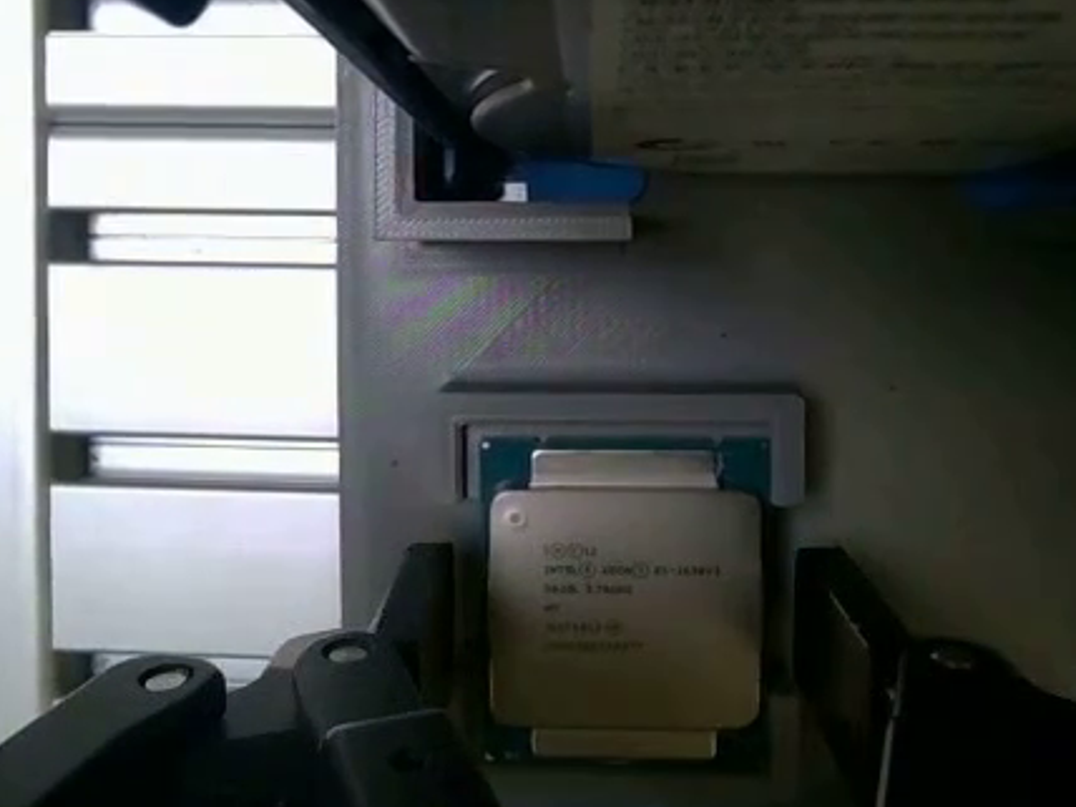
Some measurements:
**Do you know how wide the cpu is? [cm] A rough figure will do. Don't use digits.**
Four centimetres.

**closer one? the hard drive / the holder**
The hard drive.

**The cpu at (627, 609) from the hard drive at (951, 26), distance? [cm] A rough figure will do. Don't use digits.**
Eleven centimetres.

